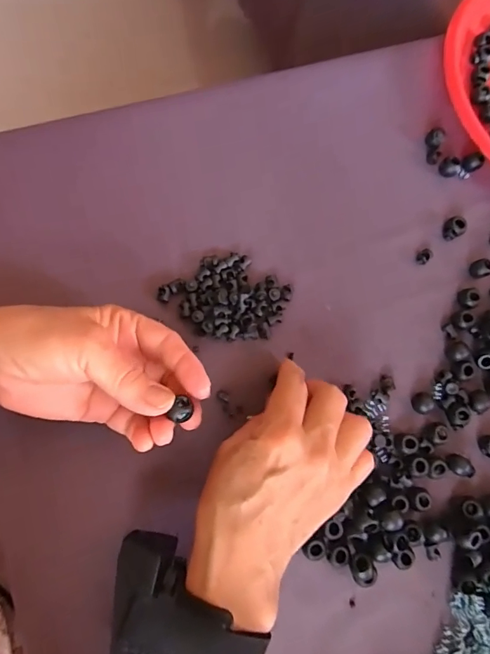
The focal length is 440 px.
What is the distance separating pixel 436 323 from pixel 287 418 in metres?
0.162

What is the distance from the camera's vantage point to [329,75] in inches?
14.09

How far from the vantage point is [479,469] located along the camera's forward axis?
31.1 centimetres

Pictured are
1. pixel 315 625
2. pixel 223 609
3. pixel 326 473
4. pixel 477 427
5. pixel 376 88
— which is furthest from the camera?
pixel 376 88

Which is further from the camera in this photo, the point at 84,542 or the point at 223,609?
the point at 84,542

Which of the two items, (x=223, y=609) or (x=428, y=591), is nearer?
(x=223, y=609)

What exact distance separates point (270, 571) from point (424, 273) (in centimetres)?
23.8

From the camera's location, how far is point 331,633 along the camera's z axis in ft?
0.914

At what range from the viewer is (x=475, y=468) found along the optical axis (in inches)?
12.19

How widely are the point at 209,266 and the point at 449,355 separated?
18.8 cm

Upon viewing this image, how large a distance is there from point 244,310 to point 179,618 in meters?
0.183

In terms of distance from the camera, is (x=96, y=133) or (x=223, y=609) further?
(x=96, y=133)

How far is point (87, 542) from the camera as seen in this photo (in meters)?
0.291

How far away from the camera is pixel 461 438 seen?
1.031ft

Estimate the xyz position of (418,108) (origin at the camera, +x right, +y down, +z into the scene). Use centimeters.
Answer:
(14.6, -18.4, 36.6)

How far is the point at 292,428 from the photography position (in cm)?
23.1

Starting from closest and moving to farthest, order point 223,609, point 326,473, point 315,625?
point 223,609 < point 326,473 < point 315,625

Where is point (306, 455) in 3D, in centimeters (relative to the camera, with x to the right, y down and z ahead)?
(3.3, 6.8, 23.0)

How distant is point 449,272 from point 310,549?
0.226 m

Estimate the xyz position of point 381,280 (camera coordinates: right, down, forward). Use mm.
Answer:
(106, -36, 341)

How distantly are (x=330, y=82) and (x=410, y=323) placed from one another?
0.683 feet

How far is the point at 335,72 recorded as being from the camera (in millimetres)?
360

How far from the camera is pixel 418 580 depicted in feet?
0.965
